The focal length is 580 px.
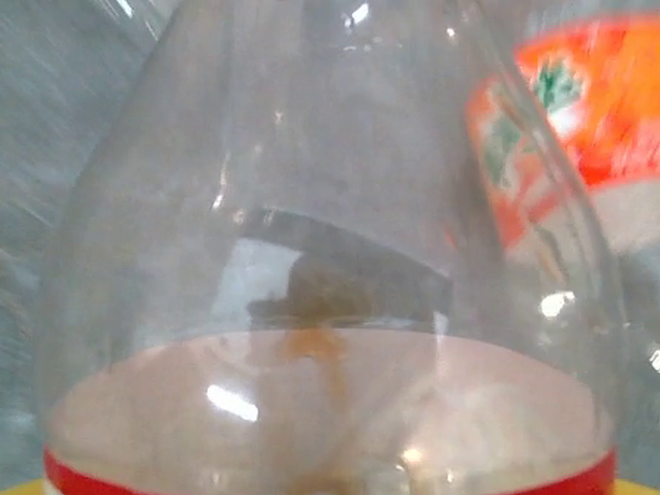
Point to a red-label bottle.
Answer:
(326, 282)

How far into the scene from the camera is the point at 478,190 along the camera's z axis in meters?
0.163

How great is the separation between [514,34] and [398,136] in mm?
43

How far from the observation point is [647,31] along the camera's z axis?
131 mm

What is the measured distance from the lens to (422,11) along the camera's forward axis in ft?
0.614

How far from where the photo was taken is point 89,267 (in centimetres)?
16.8

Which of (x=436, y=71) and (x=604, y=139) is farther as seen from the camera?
(x=436, y=71)

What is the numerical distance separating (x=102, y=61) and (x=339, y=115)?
0.080m

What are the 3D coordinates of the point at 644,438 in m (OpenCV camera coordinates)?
(0.090, 0.055, 0.162)

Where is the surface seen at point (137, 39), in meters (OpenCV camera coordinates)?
(-0.063, -0.068, 0.189)

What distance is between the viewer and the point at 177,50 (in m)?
0.187

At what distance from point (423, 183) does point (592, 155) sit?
0.053 m

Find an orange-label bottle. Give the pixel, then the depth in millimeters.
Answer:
(613, 120), 123 millimeters

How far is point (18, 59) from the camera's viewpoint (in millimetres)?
188

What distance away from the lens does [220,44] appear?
187mm

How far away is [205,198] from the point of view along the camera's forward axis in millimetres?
171

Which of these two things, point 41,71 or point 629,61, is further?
point 41,71

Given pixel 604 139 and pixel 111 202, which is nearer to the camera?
pixel 604 139

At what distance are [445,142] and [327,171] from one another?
0.118ft
